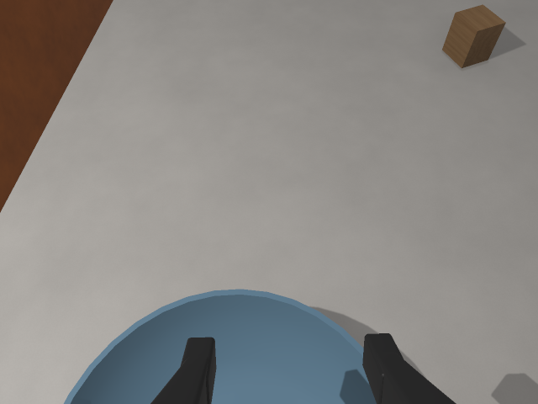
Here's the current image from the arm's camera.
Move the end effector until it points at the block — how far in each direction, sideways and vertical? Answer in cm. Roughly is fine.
17 right and 13 up
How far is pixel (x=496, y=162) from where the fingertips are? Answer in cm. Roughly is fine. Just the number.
24
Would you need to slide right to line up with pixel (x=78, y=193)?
no
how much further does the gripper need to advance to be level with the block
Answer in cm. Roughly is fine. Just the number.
24
